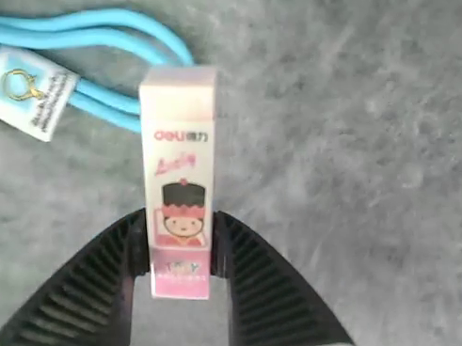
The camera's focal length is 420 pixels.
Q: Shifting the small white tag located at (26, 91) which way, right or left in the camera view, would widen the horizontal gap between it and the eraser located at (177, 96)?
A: left
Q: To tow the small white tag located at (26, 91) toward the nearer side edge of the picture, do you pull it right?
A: no
